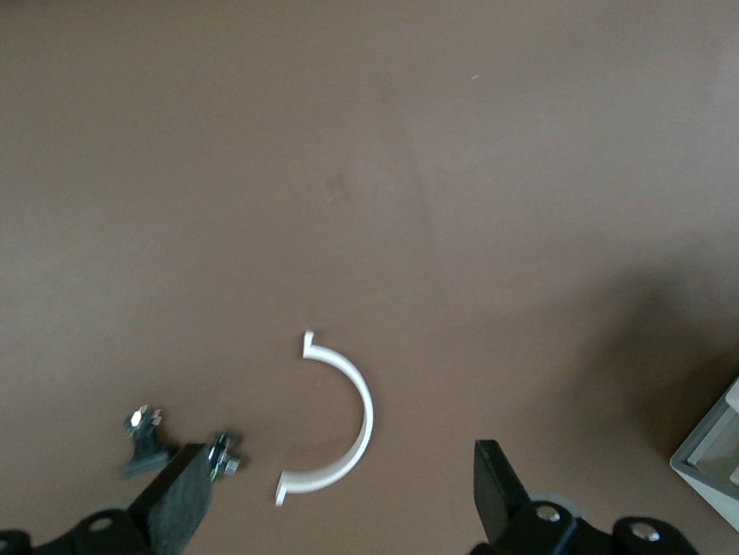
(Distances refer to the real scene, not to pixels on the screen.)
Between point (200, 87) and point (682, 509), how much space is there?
806 millimetres

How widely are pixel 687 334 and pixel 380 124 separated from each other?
0.488 m

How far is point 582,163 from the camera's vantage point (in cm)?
55.6

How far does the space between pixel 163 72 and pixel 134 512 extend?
48.4 cm

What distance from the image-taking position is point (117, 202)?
1.543ft

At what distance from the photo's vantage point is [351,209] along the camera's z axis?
51.1cm

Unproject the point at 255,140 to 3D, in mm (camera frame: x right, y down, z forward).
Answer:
(-129, -156, 491)

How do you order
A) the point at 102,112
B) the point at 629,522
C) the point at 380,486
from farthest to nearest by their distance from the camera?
the point at 380,486, the point at 102,112, the point at 629,522

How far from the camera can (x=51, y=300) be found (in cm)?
46.4

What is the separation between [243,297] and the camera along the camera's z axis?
19.52 inches

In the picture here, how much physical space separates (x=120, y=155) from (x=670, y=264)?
0.676 metres

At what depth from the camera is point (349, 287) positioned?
51.4cm

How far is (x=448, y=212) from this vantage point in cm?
53.0

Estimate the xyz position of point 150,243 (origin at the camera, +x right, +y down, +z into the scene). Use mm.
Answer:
(-239, -42, 478)

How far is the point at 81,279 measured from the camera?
1.535 feet

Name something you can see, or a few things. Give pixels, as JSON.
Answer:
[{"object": "thin white half-ring", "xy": [367, 421]}]

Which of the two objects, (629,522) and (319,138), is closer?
(629,522)

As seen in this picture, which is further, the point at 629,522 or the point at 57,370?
the point at 57,370
